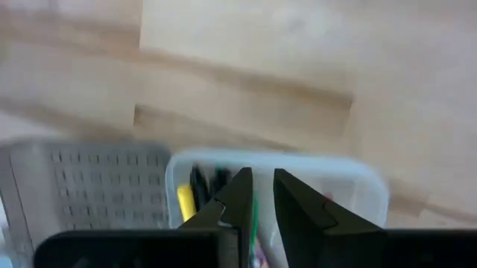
If the ribbed lid at pixel <105, 187> were slid left in the camera's view with the gripper held still, would the two get closer? no
A point one quarter of the way from the ribbed lid at pixel <105, 187> toward the yellow pencil at pixel <185, 201> lies on which side of the ribbed lid at pixel <105, 187>, left or right? right
